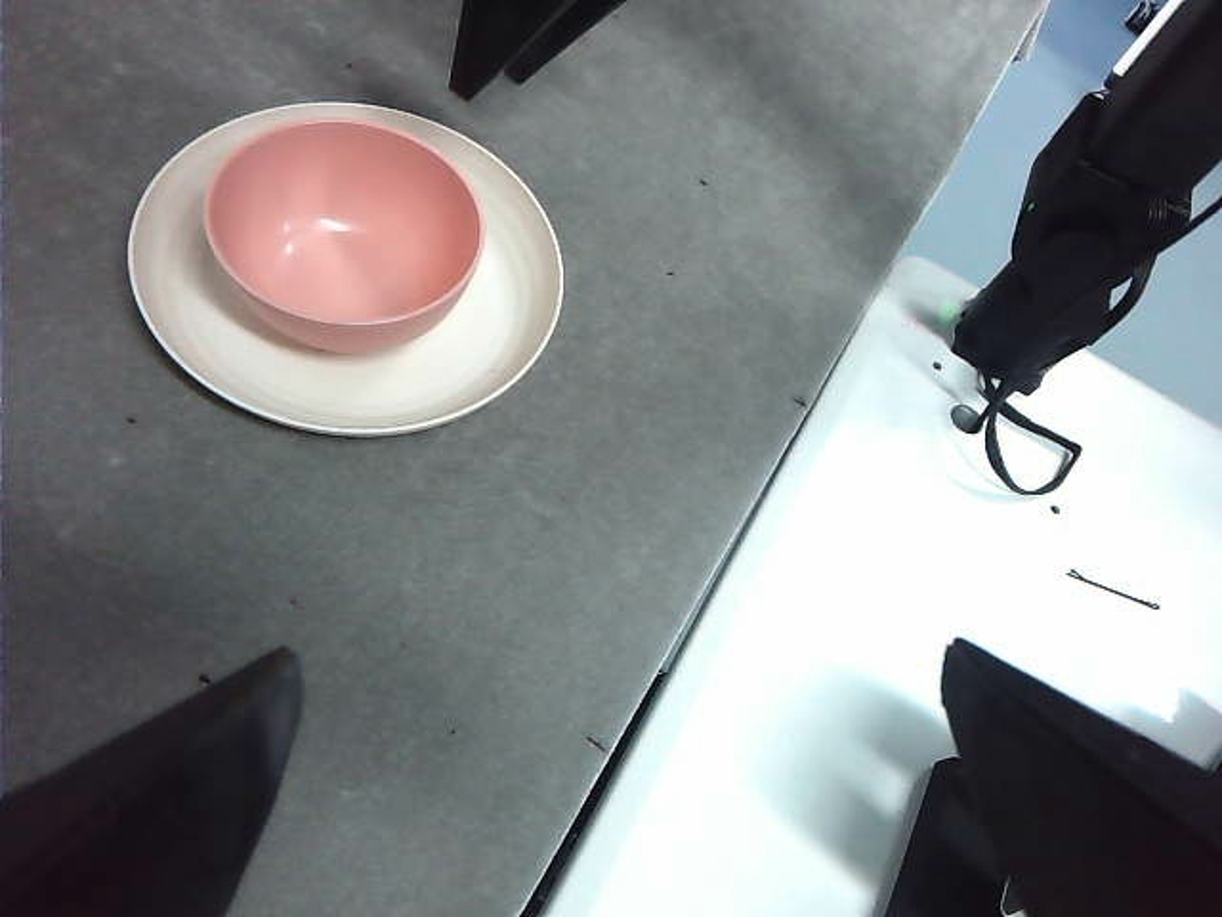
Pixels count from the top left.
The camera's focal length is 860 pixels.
What's the distance to the white plate near [422, 383] from the camera position?
Answer:
419 mm
How wide is the white plate near [422, 383], so I know how far to open the claw?
Answer:
202 mm
